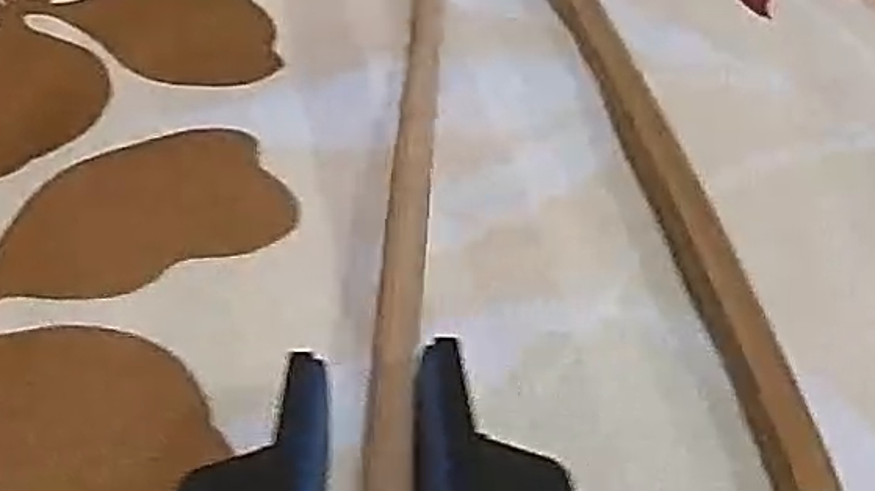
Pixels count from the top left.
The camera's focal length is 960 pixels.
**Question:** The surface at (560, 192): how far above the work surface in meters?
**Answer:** 0.000 m.

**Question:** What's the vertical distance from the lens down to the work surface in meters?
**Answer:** 0.116 m.

